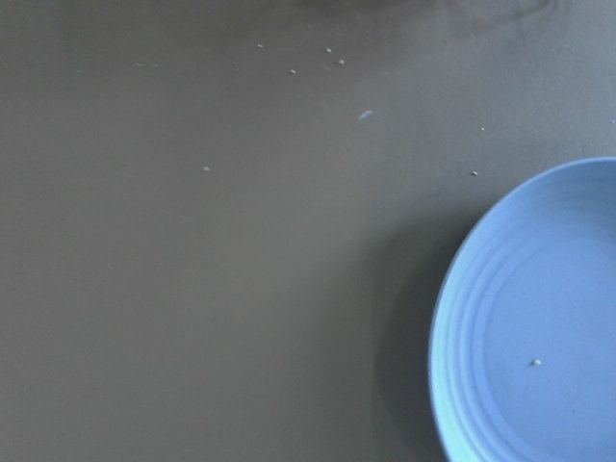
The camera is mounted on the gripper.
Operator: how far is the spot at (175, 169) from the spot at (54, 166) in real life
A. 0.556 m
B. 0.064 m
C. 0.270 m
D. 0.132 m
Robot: B
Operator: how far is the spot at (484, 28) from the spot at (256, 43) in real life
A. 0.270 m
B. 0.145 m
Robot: B
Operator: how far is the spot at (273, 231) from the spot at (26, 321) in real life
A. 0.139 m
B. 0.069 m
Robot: A
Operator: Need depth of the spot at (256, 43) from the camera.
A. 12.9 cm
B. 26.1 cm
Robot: B
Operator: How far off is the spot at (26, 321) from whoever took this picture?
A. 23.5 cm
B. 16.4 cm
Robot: A
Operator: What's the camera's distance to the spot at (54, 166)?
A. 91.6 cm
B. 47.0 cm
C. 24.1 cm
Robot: C
